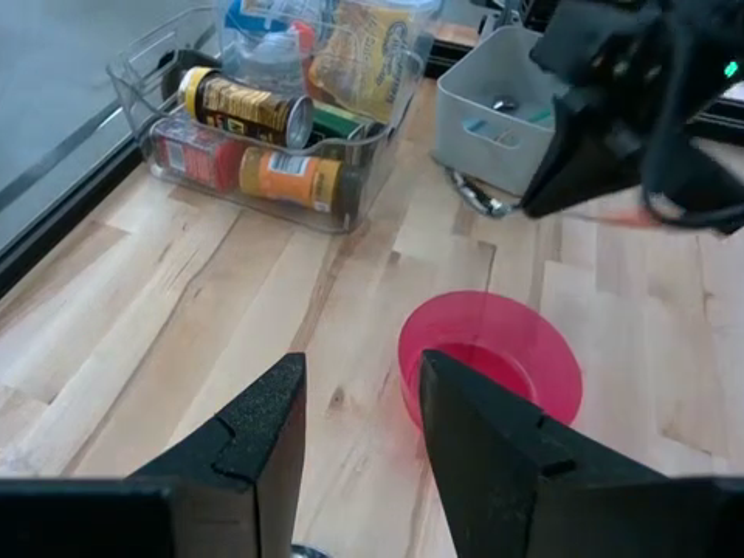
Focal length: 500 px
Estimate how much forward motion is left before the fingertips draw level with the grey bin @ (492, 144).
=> 39.2 cm
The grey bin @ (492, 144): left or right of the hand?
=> right
